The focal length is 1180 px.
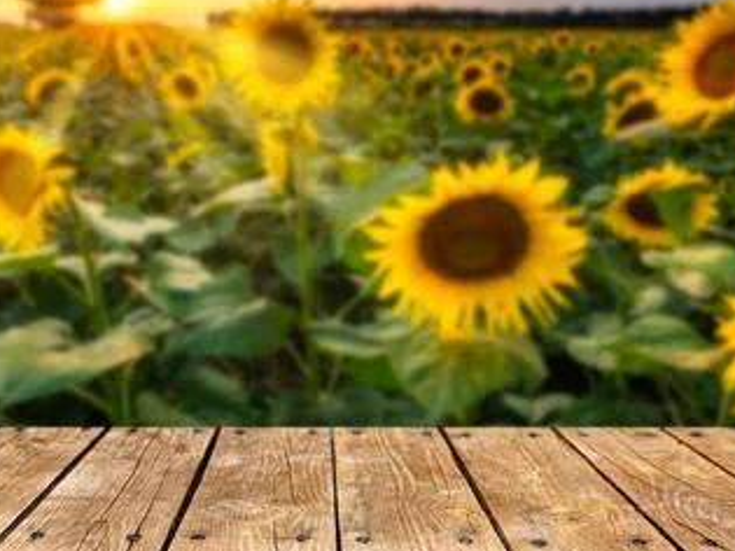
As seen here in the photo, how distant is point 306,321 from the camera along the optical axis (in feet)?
6.66

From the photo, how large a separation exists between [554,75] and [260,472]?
649 cm

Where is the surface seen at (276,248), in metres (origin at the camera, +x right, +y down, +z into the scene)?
(-0.18, -0.05, 2.38)

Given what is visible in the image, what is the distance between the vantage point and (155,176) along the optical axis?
369 cm

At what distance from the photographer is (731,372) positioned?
1695 millimetres

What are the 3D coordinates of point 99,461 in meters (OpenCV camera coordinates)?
(-0.31, 0.21, 1.35)

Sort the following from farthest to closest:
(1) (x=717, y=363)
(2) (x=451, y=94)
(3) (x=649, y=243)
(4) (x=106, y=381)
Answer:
(2) (x=451, y=94)
(3) (x=649, y=243)
(4) (x=106, y=381)
(1) (x=717, y=363)

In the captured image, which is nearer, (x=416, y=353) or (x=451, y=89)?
(x=416, y=353)

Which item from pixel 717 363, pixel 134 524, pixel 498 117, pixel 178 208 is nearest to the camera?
pixel 134 524

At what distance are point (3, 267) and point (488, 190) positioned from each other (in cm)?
76

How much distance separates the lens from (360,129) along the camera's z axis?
11.9ft

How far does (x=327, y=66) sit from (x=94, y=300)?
35.2 inches

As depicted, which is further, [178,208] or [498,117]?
[498,117]

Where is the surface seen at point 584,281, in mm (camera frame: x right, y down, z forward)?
(531, 14, 2908)

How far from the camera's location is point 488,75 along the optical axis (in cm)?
562

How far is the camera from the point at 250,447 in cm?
141

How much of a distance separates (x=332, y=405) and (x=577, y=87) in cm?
464

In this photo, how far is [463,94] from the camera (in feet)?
16.3

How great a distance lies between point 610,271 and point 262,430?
2.23 ft

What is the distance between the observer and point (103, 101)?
560 cm

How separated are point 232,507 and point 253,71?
5.23ft

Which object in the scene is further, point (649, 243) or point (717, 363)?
point (649, 243)

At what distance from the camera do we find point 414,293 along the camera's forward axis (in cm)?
189
